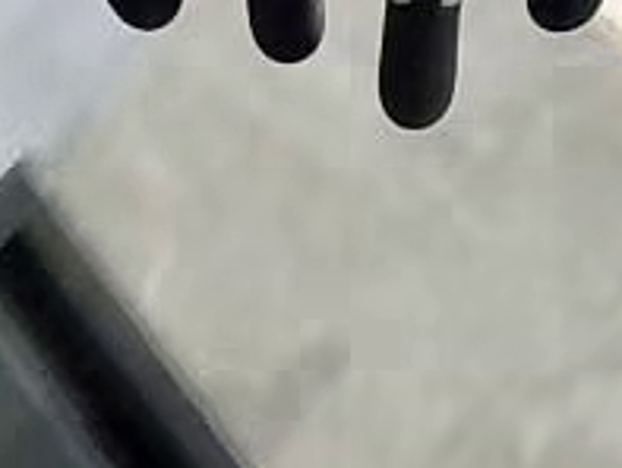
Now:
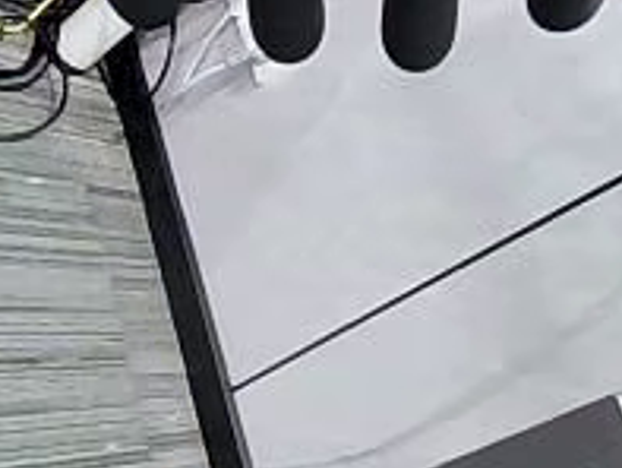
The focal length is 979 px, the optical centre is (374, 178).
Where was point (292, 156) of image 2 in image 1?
out of view
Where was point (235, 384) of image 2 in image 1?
out of view
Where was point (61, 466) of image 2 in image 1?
out of view
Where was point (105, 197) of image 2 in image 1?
out of view
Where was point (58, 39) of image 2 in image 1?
out of view
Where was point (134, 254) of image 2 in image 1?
out of view
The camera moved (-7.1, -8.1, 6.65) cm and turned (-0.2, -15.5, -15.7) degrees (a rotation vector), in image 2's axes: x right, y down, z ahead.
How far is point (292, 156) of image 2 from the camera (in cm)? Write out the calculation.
In image 1: out of view, so can't triangulate
Estimated depth ≈ 90.9 cm
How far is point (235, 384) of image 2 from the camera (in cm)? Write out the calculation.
In image 1: out of view, so can't triangulate
Estimated depth ≈ 91.6 cm
